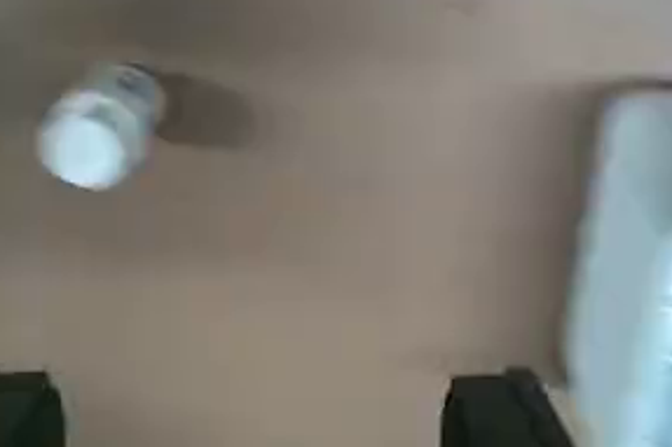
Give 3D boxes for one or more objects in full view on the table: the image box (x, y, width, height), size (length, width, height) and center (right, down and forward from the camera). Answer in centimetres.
1. small white bottle: [37, 63, 129, 127]; [3.8, 3.0, 6.0]; [-9.1, -4.2, 35.9] cm

